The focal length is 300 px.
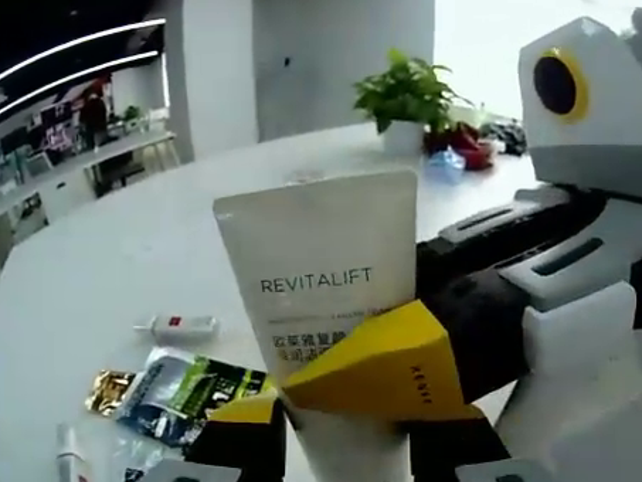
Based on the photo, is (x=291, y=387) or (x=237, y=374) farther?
(x=237, y=374)

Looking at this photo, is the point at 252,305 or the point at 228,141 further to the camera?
the point at 228,141

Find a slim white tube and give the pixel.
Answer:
[71, 475]

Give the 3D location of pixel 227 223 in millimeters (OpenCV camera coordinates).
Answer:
(-25, -5, 77)

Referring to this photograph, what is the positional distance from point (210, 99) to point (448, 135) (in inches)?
89.70

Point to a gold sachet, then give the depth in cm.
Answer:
(112,390), 24.8 cm

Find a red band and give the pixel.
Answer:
(175,321)

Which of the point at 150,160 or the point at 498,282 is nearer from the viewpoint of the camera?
the point at 498,282

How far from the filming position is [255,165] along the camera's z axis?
3.079 ft

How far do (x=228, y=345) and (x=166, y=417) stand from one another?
4.45 inches

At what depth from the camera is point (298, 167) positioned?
88.1 centimetres

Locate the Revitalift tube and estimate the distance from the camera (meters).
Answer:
[315,301], 0.078 meters

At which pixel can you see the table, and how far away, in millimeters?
(109, 258), 494 millimeters

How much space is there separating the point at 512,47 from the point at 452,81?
22.79 inches

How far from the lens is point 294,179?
78.8cm

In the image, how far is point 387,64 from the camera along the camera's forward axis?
2219 mm

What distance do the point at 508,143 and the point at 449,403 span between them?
4.653ft

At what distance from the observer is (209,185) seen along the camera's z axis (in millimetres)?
800

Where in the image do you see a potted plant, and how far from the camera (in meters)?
(404, 95), 0.810 meters

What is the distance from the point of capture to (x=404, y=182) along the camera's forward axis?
2.90 inches

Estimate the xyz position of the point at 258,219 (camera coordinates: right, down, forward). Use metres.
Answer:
(-0.016, -0.006, 0.075)

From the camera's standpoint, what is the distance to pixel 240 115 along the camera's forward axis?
8.784 ft

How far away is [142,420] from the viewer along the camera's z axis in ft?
0.722
